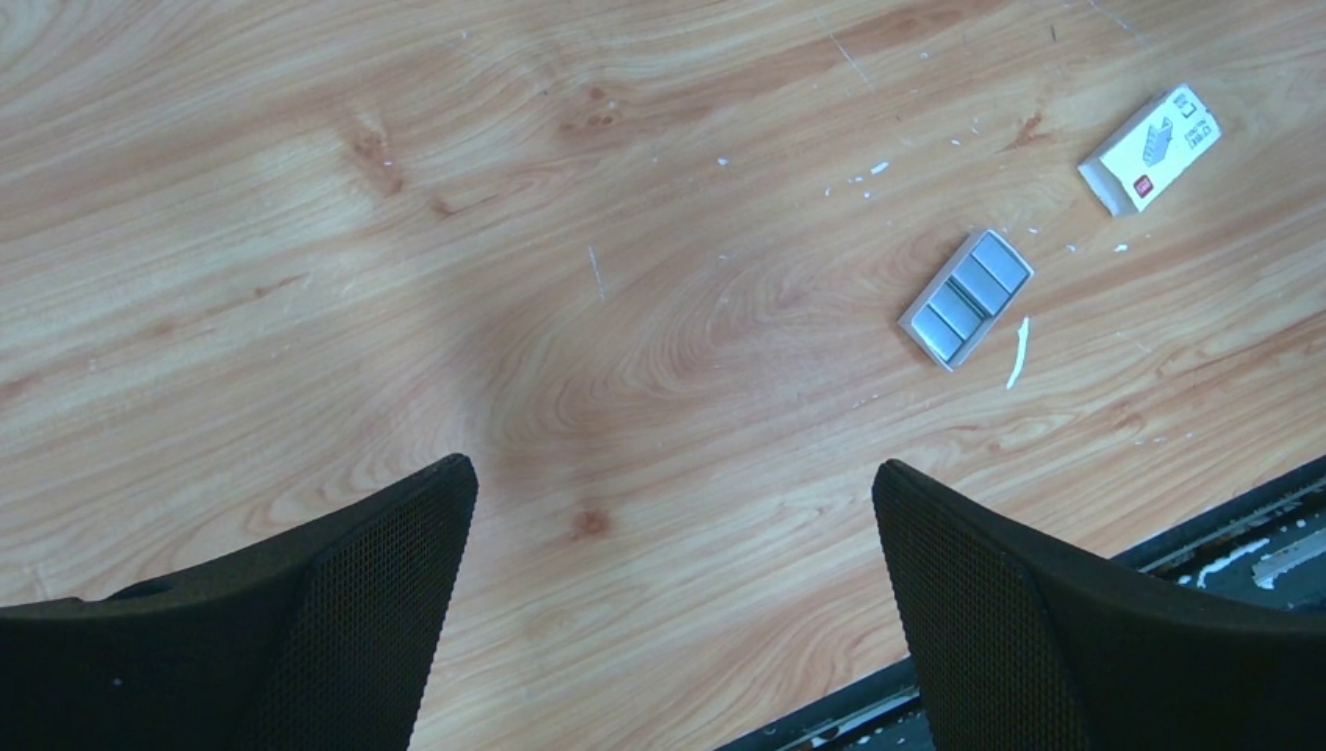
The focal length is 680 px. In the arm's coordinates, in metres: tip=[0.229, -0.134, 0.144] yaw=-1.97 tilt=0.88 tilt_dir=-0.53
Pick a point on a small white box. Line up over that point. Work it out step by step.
Small white box: pixel (1167, 133)
Where the gripper would land: (627, 426)
Error right in the picture ~ 0.237 m
Error up in the picture ~ 0.133 m
Picture right, in the arm's axes = (cos(yaw), sin(yaw)) = (cos(-1.97), sin(-1.97)) = (-0.389, -0.921)
Picture up, in the arm's axes = (-sin(yaw), cos(yaw)) = (0.921, -0.389)
Move = error right * picture right + error up * picture up = 0.237 * (-0.389, -0.921) + 0.133 * (0.921, -0.389) = (0.030, -0.270) m
New position = tip + move = (0.229, -0.134) + (0.030, -0.270) = (0.259, -0.404) m
Length of the move = sqrt(0.030**2 + (-0.270)**2) = 0.272 m
Lined up before the move (within 0.02 m)? 0.272 >= 0.02, so no
